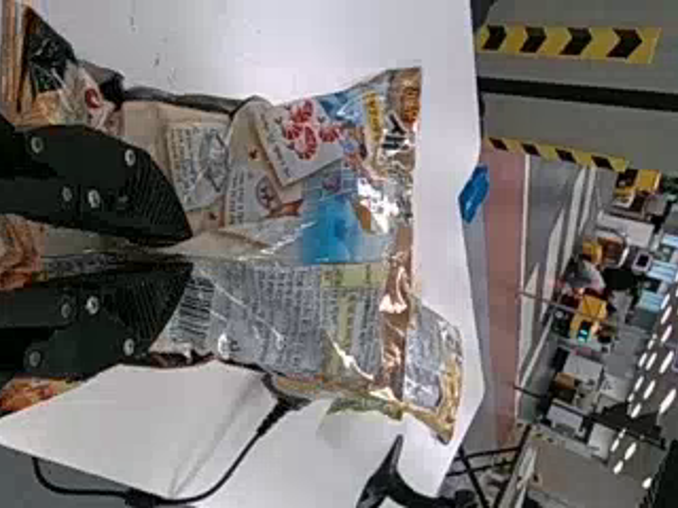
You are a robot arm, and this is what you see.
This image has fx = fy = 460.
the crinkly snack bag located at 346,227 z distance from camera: 24.1 cm
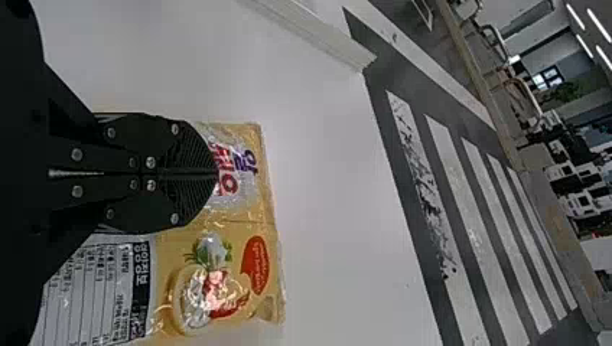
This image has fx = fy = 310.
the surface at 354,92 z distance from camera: 61.0 cm
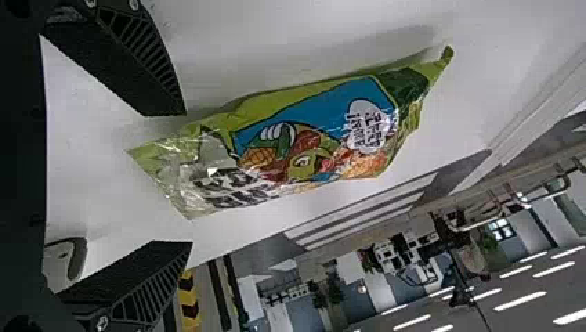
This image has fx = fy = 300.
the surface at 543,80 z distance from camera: 38.2 cm
